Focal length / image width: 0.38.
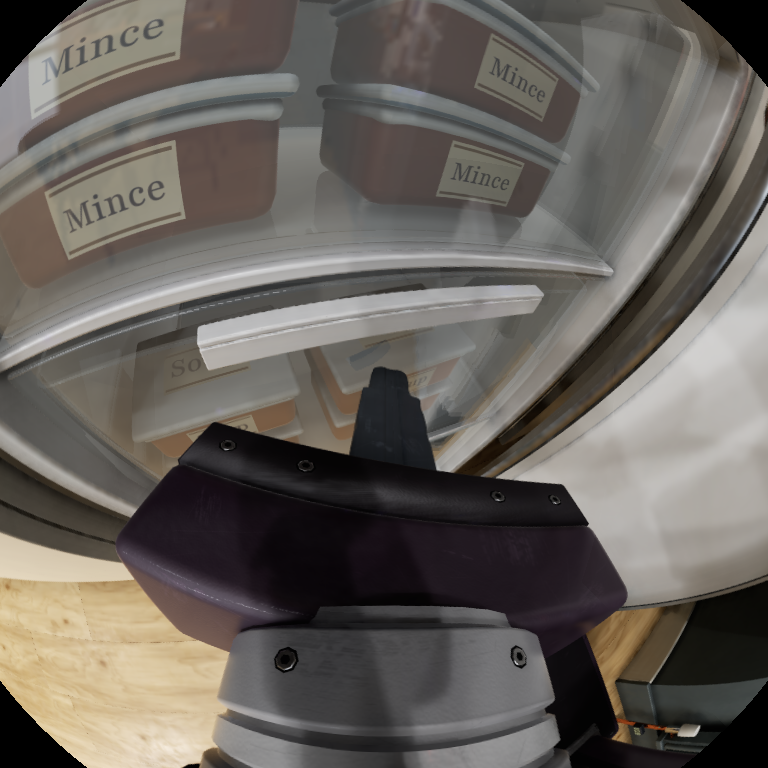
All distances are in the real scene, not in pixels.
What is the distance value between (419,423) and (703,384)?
27.8 cm

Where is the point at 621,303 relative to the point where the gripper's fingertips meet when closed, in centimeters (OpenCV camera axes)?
(23.8, -8.3, 3.4)

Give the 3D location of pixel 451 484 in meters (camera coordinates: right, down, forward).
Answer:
(0.018, 0.026, 0.072)

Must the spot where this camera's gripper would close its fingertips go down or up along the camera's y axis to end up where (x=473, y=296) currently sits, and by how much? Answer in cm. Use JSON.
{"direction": "up", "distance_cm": 4.8}

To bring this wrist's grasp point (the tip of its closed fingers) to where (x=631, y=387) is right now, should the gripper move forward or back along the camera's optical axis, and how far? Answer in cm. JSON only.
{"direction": "forward", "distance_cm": 2.7}

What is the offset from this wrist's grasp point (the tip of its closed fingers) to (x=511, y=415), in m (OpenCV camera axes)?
(0.182, 0.044, 0.207)

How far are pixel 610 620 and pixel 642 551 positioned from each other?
584 mm

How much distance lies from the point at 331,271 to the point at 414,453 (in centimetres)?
7.8

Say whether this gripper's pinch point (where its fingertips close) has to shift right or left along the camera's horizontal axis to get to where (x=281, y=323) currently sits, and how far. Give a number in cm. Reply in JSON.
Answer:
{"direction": "left", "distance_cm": 4.2}

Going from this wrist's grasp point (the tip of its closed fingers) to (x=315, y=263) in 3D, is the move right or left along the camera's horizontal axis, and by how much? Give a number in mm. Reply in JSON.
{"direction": "left", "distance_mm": 28}

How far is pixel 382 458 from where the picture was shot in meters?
0.094

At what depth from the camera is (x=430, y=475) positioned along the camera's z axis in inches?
2.91

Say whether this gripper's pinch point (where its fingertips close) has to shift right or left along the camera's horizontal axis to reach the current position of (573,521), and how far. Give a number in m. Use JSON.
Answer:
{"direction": "right", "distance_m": 0.052}

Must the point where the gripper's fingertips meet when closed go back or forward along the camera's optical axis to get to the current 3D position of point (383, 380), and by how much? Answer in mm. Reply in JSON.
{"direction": "back", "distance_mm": 27}

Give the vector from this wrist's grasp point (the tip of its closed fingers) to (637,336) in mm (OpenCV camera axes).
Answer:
(252, -49, 27)

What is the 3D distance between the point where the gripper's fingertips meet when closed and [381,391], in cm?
4.3

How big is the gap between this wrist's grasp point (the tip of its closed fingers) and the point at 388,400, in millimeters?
48

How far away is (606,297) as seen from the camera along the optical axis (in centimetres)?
22.1

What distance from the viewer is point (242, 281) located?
0.318 ft

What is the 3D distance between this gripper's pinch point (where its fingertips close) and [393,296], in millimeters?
68
